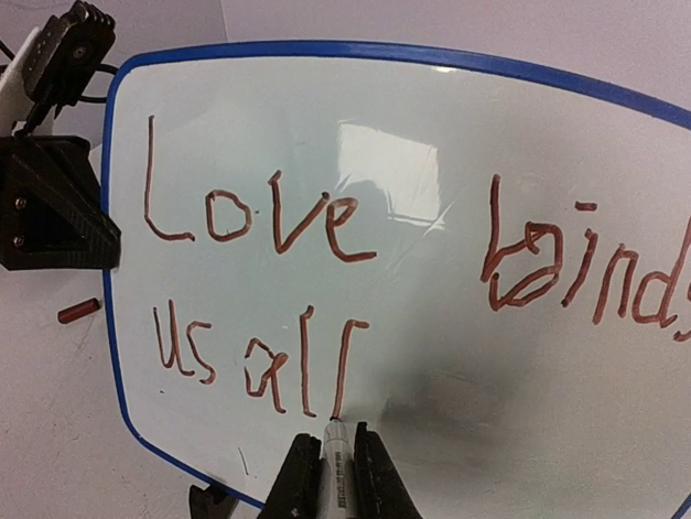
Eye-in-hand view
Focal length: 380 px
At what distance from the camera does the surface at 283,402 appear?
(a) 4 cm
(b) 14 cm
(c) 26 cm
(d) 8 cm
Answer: b
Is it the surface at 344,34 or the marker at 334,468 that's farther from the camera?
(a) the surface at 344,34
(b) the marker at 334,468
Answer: a
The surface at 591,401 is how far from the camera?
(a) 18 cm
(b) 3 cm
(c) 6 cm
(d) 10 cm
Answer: d
